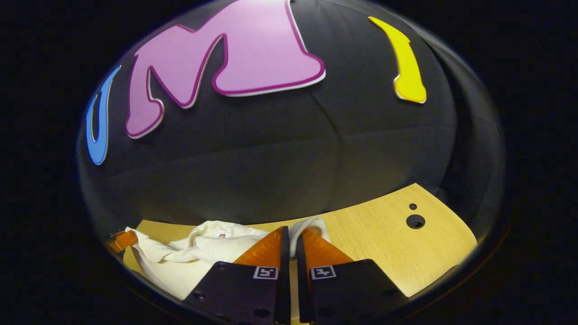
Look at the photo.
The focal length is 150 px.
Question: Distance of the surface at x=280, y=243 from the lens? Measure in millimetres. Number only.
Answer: 104

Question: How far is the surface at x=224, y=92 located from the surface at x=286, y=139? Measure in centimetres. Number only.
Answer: 12

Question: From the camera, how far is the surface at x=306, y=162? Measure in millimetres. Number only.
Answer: 244

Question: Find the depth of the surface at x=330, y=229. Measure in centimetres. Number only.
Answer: 29

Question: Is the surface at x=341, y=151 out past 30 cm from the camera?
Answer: nope

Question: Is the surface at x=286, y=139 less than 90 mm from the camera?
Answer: nope

